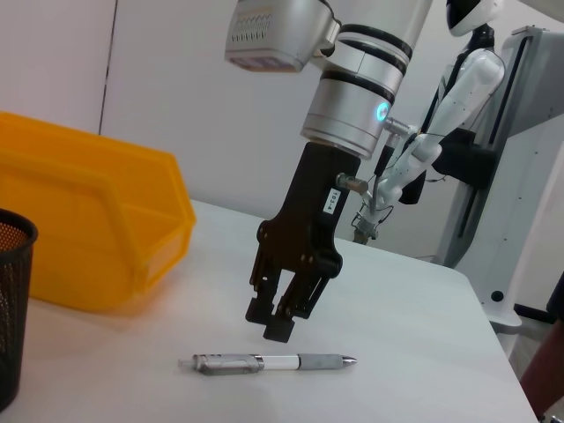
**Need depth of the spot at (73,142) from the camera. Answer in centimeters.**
approximately 51.1 cm

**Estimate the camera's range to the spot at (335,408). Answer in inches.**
approximately 15.4 in

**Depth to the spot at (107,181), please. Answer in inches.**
approximately 15.3 in

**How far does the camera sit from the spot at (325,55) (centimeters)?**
approximately 36.5 cm

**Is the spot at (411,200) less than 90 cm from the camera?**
no

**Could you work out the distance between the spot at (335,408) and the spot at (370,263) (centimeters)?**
approximately 34.1 cm

